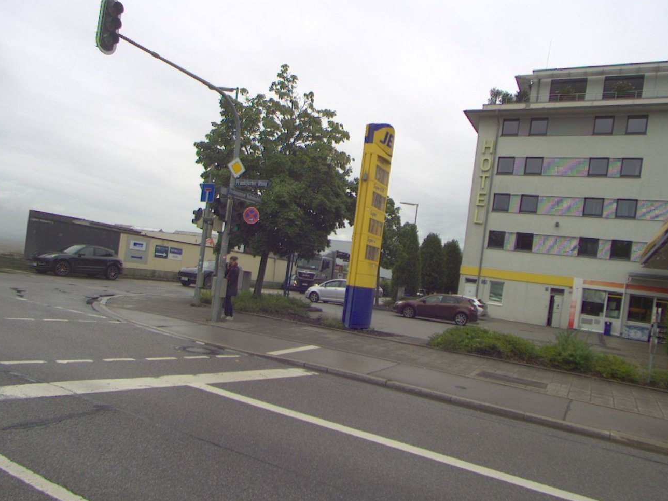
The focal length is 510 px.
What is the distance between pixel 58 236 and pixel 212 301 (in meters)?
14.7

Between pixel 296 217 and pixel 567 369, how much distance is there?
330 inches

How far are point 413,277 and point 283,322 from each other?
22992 millimetres

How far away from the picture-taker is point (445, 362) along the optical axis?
11.1 meters

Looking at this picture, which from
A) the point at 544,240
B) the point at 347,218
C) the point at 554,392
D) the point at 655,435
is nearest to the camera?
the point at 655,435

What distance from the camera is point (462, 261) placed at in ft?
130

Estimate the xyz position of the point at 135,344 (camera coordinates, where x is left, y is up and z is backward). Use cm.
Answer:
(348, -158, -878)

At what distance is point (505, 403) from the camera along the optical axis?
8.04 meters

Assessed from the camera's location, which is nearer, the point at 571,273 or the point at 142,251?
the point at 142,251

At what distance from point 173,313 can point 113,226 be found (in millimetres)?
21045

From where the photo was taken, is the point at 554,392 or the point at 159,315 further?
the point at 159,315

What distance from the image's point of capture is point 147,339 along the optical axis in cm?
953

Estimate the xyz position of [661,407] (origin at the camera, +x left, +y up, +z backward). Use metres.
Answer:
(-5.81, -2.69, -9.21)

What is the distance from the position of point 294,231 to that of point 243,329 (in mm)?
4000

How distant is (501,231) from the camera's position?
38.9 meters

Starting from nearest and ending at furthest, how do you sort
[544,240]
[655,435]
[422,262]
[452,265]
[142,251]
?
[655,435] < [142,251] < [544,240] < [422,262] < [452,265]

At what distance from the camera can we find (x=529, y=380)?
1025 centimetres

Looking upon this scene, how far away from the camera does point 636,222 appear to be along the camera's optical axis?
35.1m

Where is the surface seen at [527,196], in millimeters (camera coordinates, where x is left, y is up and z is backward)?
(-14238, 3773, -38606)

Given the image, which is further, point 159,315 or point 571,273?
point 571,273

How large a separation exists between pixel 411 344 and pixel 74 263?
18709mm

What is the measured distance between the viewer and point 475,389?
8.78 metres

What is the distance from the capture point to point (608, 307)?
35.3 m
